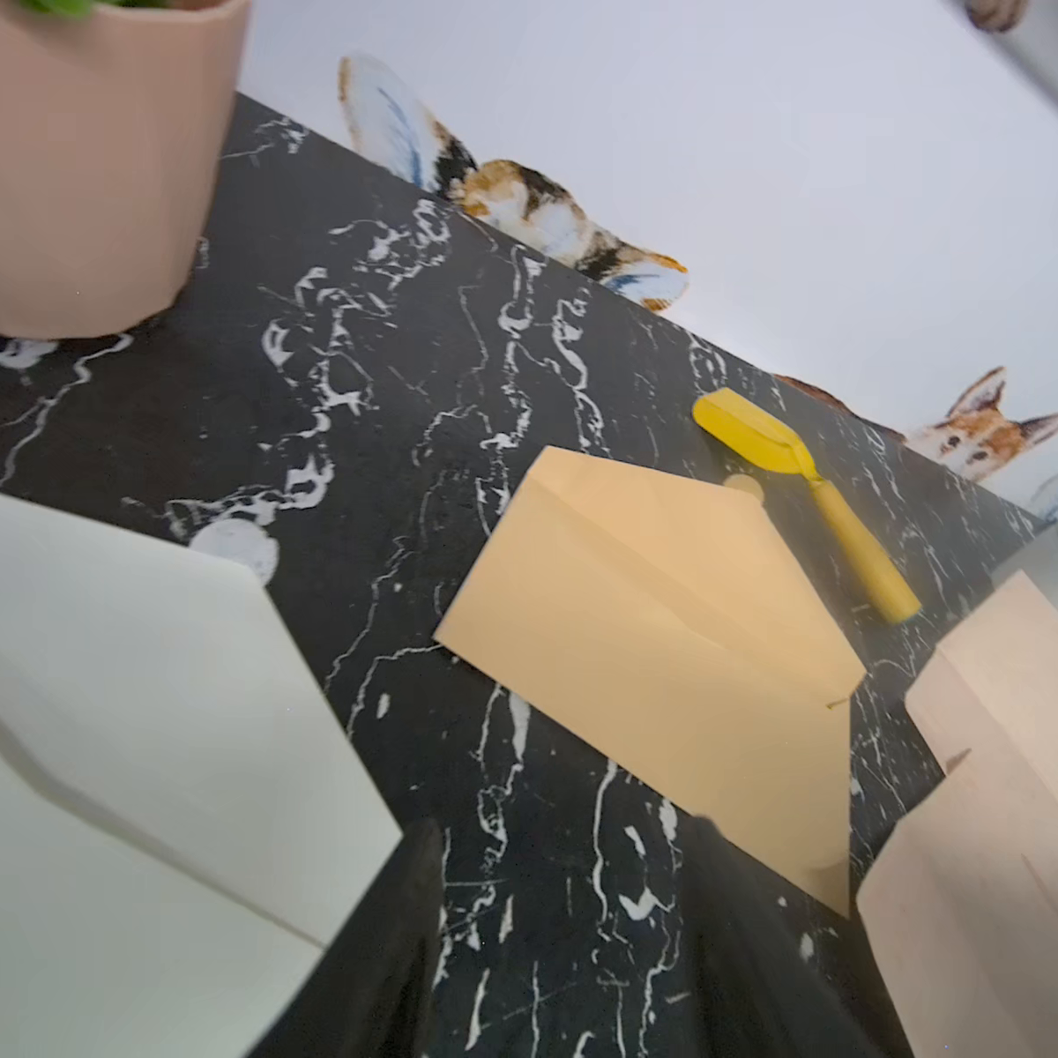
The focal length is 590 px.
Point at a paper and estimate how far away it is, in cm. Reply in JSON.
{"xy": [639, 607], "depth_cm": 30.2}
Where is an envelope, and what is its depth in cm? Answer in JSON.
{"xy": [998, 979], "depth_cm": 28.6}
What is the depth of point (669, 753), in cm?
26.3
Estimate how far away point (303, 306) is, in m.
0.303
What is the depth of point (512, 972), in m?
0.190
